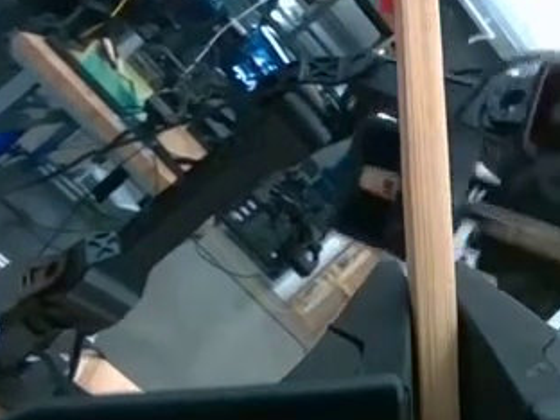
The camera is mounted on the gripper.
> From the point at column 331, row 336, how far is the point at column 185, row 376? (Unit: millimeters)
3111 mm or so.
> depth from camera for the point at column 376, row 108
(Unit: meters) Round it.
The camera is 0.49 m from the point at column 376, row 108.
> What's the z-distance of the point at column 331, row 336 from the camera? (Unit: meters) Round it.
It's roughly 0.07 m from the lens.
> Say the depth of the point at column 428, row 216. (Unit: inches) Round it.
It's about 4 in away.
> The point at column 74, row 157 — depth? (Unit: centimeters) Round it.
Depth: 310 cm.
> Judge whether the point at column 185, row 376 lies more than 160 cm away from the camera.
yes
